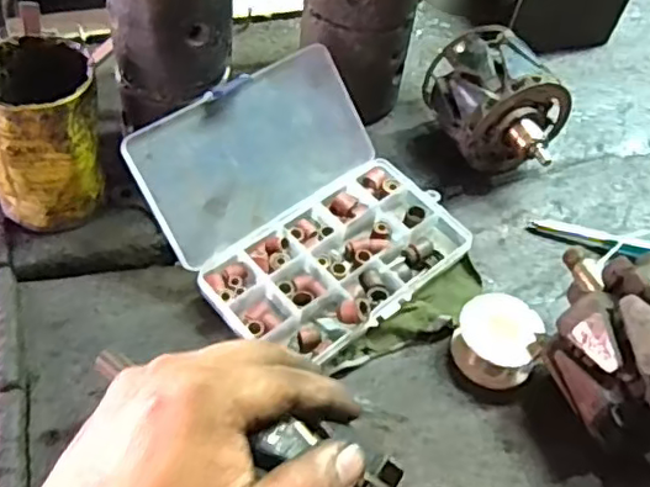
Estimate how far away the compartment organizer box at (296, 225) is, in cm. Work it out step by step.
Endpoints: (204, 97), (382, 322)
Actual size: about 19.4 cm
Size in pixels = sqrt((382 - 204)^2 + (322 - 97)^2) = 287 px
Focal length: about 700 px
Depth = focal length * actual size / size in pixels = 700 * 19.4 / 287 = 47.3 cm
